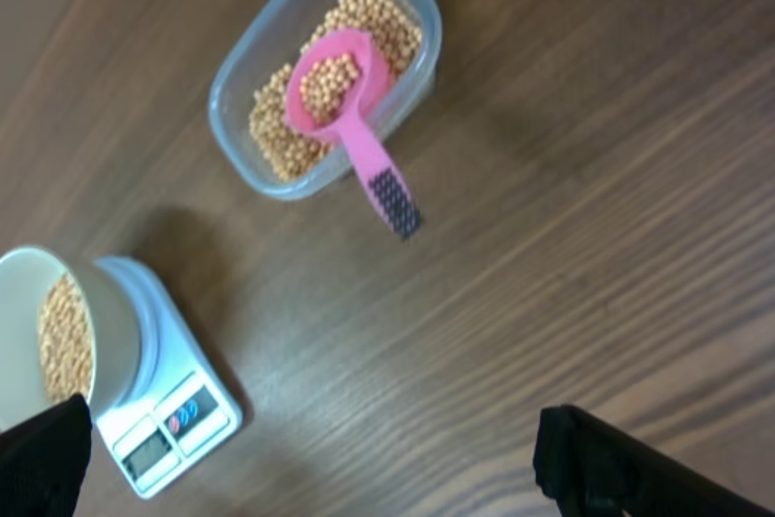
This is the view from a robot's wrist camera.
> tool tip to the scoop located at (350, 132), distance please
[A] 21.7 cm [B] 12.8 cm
[A] 21.7 cm
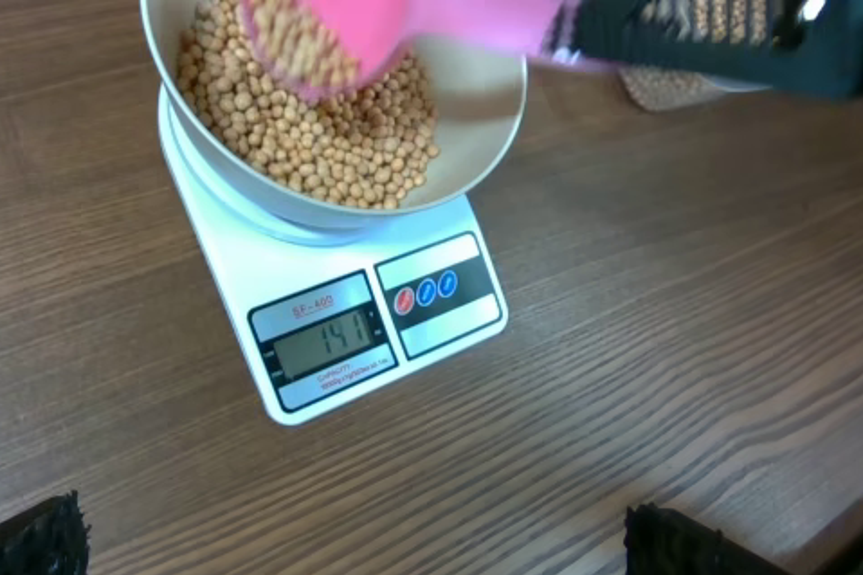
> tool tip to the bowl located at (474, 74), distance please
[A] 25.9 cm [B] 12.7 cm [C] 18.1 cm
[A] 25.9 cm
